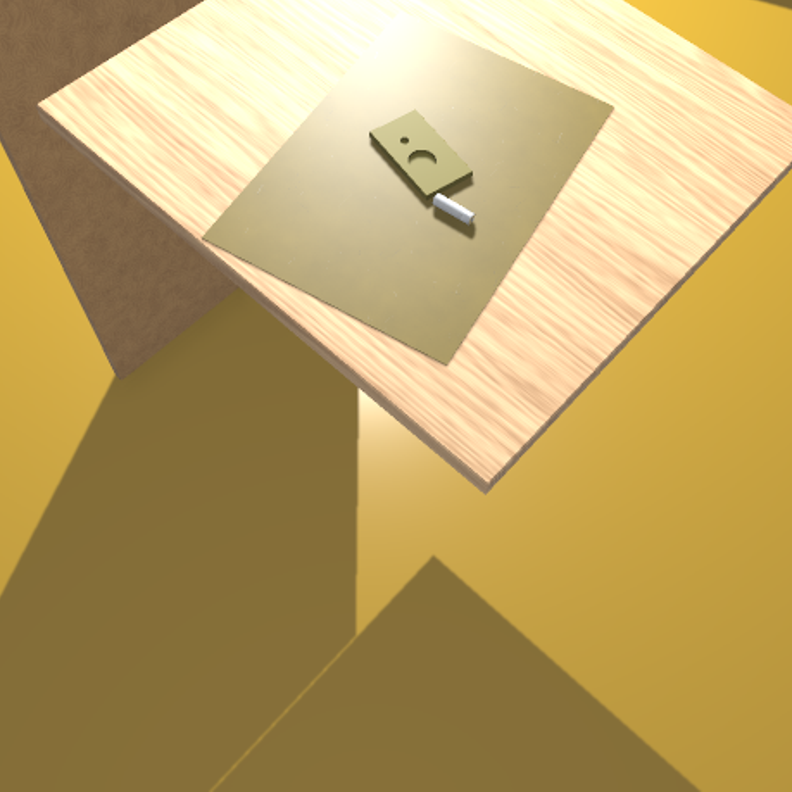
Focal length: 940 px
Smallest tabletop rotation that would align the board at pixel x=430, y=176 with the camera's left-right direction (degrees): 55 deg
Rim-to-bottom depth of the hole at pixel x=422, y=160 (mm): 5 millimeters
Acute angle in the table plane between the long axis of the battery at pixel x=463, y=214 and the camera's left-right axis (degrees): 35 deg
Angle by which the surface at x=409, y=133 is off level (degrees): 3 deg
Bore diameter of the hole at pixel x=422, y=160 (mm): 34 millimeters
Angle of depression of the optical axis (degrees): 63 deg
